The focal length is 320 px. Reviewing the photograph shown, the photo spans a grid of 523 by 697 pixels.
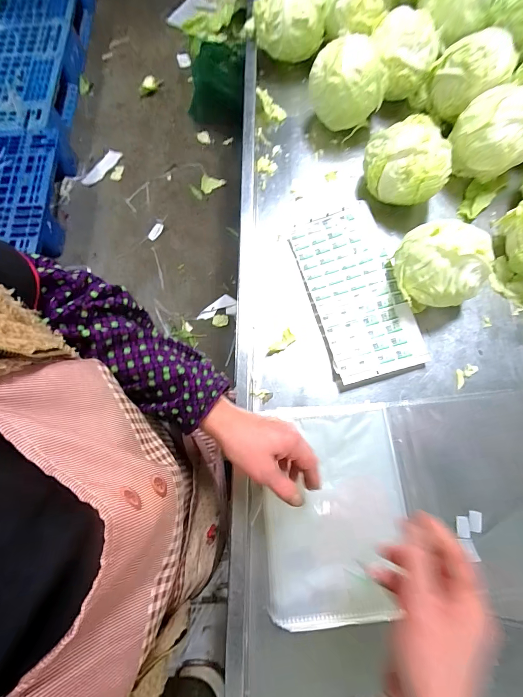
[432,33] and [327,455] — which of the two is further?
[432,33]

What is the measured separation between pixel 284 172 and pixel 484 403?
0.499 m

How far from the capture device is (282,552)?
1.303 ft

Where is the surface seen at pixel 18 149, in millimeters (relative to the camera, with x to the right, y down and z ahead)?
(-1012, -826, 1389)

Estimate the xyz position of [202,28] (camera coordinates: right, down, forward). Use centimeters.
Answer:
(-32.0, -176.2, 181.1)

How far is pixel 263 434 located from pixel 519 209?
0.495 m

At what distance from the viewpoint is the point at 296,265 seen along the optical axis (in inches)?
20.93

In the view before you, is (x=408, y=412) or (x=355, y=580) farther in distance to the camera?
(x=408, y=412)

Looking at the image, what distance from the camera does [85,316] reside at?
30.0 cm

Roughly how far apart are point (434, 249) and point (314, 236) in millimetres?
189

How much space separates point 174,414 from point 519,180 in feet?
2.154

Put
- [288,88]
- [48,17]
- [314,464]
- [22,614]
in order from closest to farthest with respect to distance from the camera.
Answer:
[22,614]
[314,464]
[288,88]
[48,17]

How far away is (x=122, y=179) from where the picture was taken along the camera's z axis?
1.453 meters

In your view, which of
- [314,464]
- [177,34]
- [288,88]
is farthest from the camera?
[177,34]

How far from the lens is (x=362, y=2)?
585mm

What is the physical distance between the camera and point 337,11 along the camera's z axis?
0.587m

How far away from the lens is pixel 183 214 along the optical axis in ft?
4.815

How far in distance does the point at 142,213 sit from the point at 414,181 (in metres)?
1.286

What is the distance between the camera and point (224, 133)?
1.512 meters

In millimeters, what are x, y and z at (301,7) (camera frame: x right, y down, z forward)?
(74, -603, 574)

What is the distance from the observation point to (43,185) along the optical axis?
1370 mm

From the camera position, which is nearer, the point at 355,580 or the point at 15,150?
the point at 355,580

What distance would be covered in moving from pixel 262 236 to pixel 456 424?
41.2 centimetres
